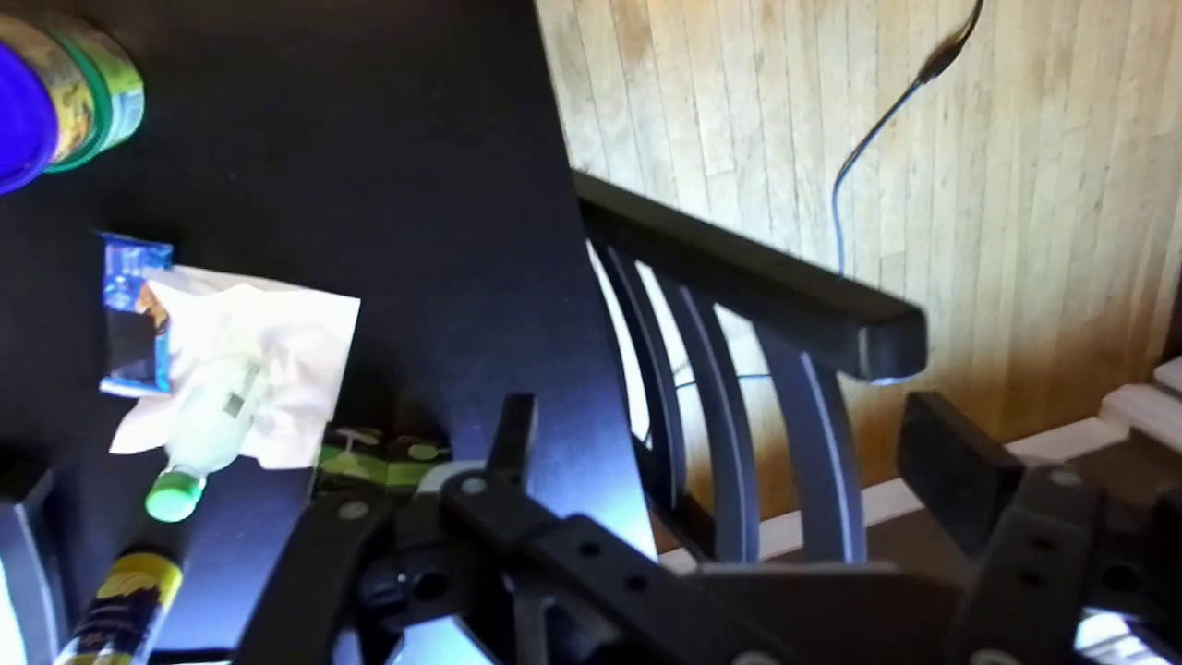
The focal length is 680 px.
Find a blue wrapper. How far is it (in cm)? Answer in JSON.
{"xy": [137, 317], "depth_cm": 50.4}
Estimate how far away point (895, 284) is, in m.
1.58
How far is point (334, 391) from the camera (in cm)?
57.6
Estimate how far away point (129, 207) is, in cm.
48.5
